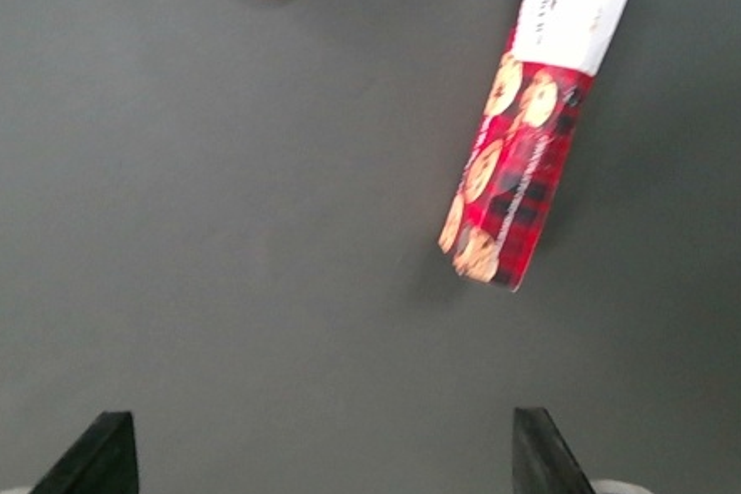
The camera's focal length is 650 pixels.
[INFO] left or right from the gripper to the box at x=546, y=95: right
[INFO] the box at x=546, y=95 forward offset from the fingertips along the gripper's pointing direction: 237 mm
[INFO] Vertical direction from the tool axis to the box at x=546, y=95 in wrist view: up
